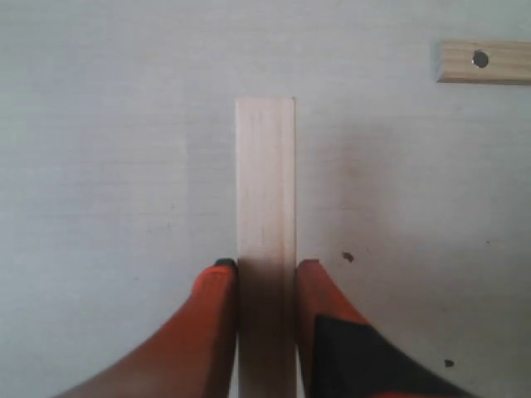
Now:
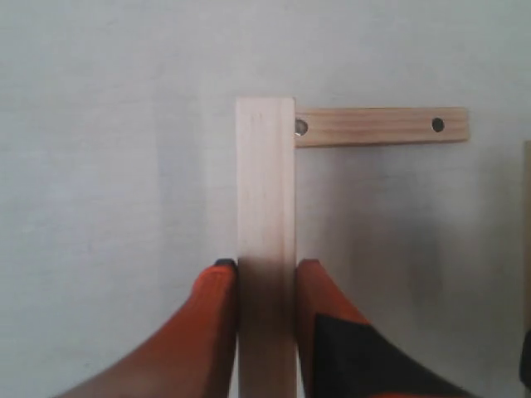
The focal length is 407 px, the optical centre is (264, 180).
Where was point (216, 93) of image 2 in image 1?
[392, 19]
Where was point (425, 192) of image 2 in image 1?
out of view
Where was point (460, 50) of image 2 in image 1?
out of view
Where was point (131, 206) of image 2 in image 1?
[307, 124]
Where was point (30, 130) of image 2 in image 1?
[223, 47]
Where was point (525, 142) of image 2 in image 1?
out of view
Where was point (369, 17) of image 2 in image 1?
out of view
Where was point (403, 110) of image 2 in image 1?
out of view
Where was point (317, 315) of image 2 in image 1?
on the gripper
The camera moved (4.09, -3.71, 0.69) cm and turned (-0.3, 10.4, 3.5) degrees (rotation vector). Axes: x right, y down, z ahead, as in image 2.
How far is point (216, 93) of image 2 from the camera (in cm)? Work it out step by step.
Match in image 1: (392, 19)
Lens distortion: small
Without the rotation = (392, 19) rotated by (0.3, -10.4, -3.5) degrees = (305, 17)
Disparity in x = 305 - 216 = 89 px
Pixels from centre = 305 - 264 = 41 px
Depth = (focal length * move right - pixels from centre * move ahead) / disparity = (407 * 4.09 - 41 * 0.69) / 89 = (1664.63 - 28.29) / 89 = 1636.34 / 89 = 18.4 cm
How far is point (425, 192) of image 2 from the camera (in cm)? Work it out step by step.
Match in image 1: out of view, so can't triangulate
Estimated depth ≈ 21.3 cm
